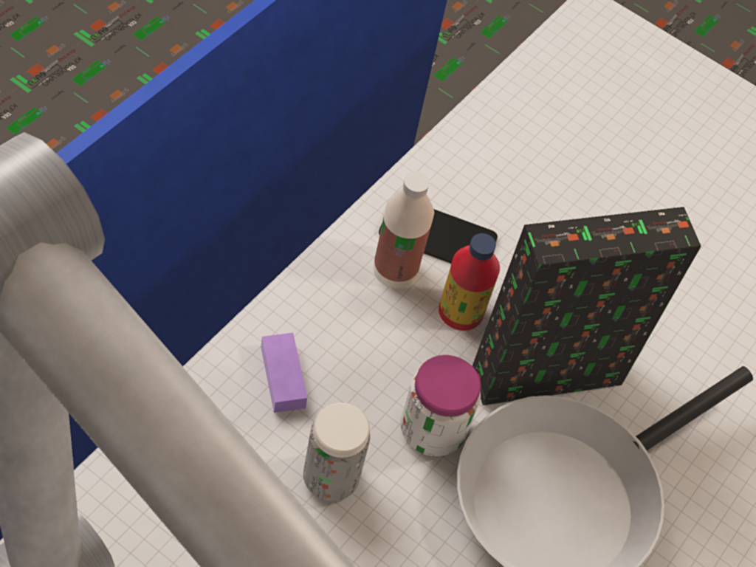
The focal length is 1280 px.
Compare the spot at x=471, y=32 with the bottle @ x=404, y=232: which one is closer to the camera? The bottle @ x=404, y=232
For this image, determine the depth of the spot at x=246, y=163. 194cm
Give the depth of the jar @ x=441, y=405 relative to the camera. 142cm
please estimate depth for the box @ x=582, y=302 139cm
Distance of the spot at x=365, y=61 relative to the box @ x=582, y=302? 83cm
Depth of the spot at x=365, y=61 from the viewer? 209cm
